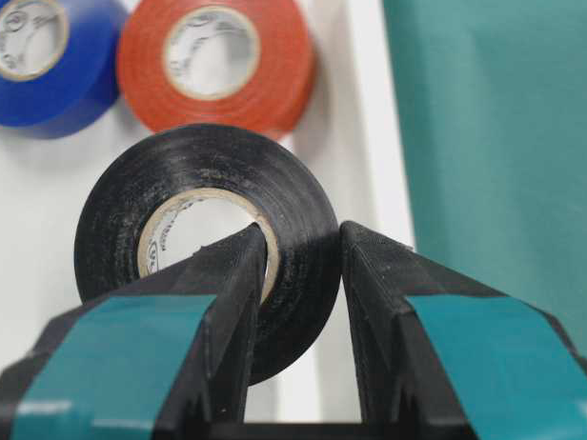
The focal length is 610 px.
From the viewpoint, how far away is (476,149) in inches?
8.79

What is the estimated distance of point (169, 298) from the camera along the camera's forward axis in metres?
0.095

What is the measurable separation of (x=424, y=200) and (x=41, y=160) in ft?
0.523

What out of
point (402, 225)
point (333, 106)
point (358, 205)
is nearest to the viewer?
point (402, 225)

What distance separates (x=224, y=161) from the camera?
14.1cm

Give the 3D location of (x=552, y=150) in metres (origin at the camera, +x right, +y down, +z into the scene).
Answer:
(0.093, -0.025, 0.219)

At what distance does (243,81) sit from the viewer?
0.222 meters

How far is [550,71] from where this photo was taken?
0.730ft

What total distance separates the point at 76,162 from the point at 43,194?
0.78 inches

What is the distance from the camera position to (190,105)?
22.4 cm

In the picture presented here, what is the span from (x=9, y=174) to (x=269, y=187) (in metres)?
0.165

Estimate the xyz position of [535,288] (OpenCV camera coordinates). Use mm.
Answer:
(84, 24, 213)

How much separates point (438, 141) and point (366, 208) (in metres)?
0.048

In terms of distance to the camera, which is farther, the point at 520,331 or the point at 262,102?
the point at 262,102

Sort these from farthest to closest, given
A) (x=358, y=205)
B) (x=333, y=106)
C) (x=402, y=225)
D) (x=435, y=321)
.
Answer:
1. (x=333, y=106)
2. (x=358, y=205)
3. (x=402, y=225)
4. (x=435, y=321)

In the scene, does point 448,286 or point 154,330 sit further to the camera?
point 448,286

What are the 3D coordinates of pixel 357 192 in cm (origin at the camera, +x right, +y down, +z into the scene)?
(2.2, -0.9, 21.1)

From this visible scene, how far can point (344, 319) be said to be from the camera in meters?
0.223

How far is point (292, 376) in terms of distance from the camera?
0.223 meters

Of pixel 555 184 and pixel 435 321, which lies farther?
pixel 555 184

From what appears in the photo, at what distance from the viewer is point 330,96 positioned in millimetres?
233

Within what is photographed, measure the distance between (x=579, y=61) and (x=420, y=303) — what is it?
0.536ft

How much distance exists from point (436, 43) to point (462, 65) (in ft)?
0.043
